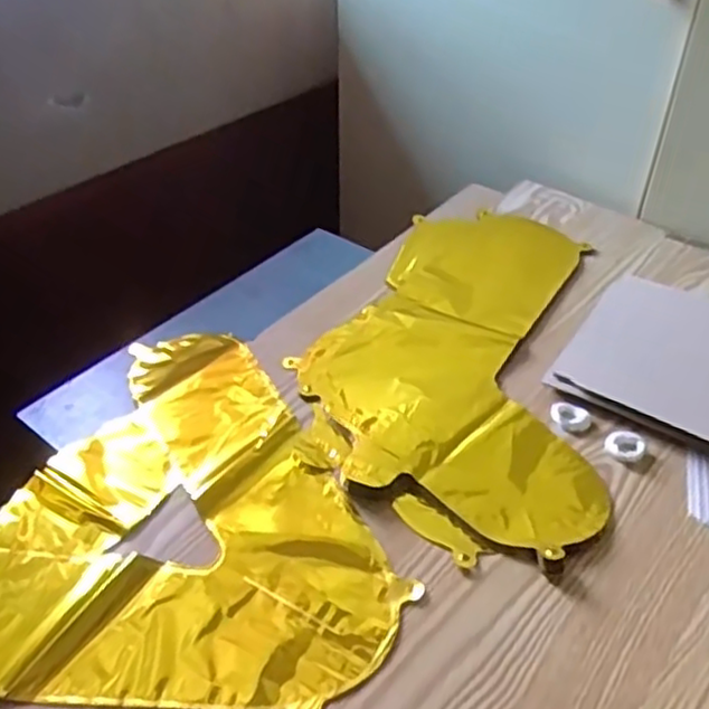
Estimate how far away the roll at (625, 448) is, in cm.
56.1
